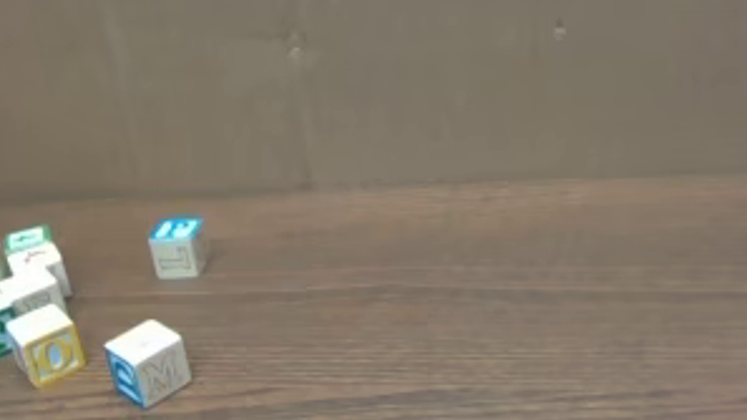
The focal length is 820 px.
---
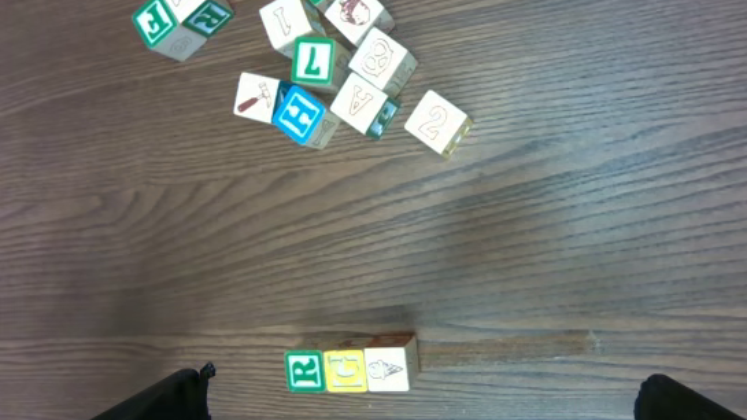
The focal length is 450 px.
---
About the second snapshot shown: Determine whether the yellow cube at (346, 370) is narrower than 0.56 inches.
No
